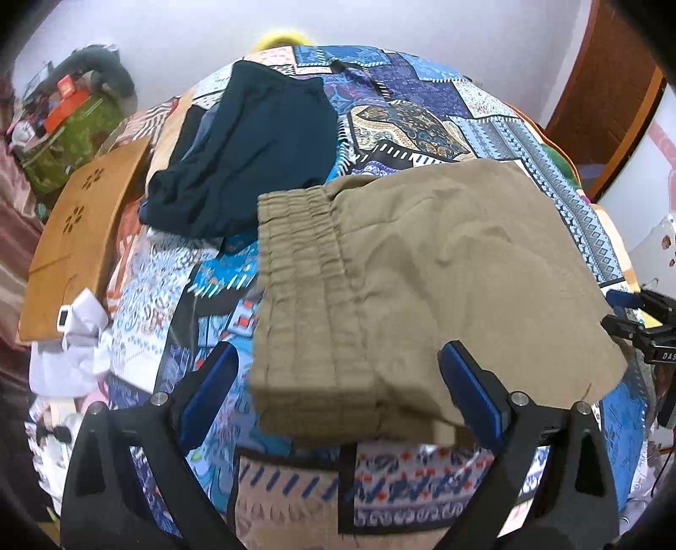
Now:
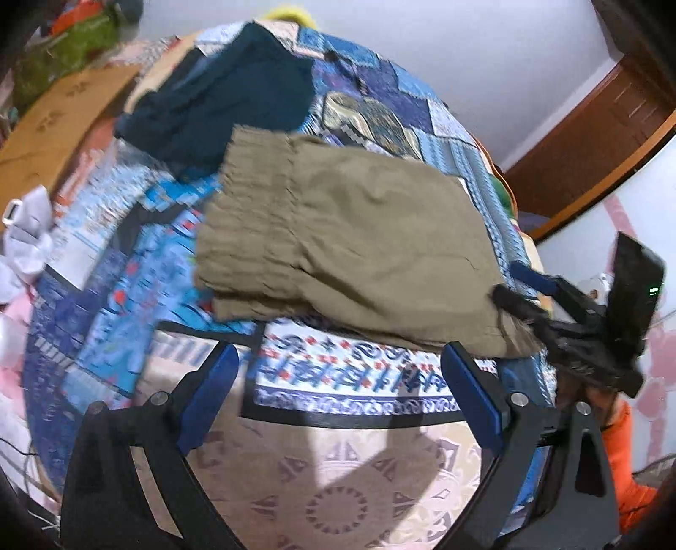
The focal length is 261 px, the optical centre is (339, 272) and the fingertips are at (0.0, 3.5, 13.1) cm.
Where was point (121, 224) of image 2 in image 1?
[174, 320]
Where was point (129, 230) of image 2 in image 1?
[187, 325]
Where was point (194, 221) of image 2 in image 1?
[247, 316]
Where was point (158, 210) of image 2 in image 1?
[210, 298]
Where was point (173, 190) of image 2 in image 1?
[219, 269]
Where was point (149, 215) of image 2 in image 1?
[202, 305]
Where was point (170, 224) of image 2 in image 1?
[226, 317]
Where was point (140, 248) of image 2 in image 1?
[203, 344]
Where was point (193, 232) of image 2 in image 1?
[249, 330]
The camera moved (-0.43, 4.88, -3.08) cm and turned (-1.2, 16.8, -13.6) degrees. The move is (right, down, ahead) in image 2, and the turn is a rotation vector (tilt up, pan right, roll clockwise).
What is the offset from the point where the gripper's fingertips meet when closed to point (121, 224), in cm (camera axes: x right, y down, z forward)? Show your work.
In image 1: (174, 320)
Lens distortion: too large to triangulate
Depth by eye ≈ 20.7 cm
Right of the camera ≈ -23.9 cm
Down from the camera ≈ -5.3 cm
From the fingertips = (right, down, depth) - fingertips = (-23.9, -5.3, 20.7) - (0.0, 3.5, 13.1) = (-23.9, -8.8, 7.6) cm
Between the fingers? no
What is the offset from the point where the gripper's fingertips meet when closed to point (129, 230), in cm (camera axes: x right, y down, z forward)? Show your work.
In image 1: (187, 325)
Lens distortion: too large to triangulate
Depth by eye ≈ 21.4 cm
Right of the camera ≈ -22.9 cm
Down from the camera ≈ -4.7 cm
From the fingertips = (right, down, depth) - fingertips = (-22.9, -4.7, 21.4) - (0.0, 3.5, 13.1) = (-22.9, -8.2, 8.3) cm
Between the fingers? no
